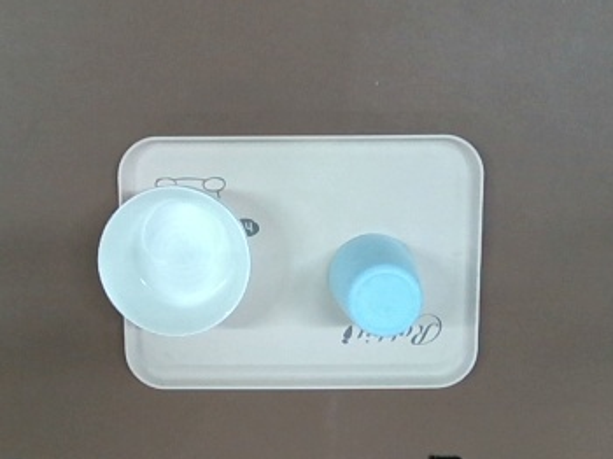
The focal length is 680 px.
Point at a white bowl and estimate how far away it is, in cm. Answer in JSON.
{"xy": [174, 263], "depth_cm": 57.2}
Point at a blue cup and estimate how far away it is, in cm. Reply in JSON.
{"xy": [375, 284], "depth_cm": 50.0}
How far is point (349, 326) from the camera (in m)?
0.59
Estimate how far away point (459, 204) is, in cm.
57.6
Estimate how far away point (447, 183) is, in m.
0.57
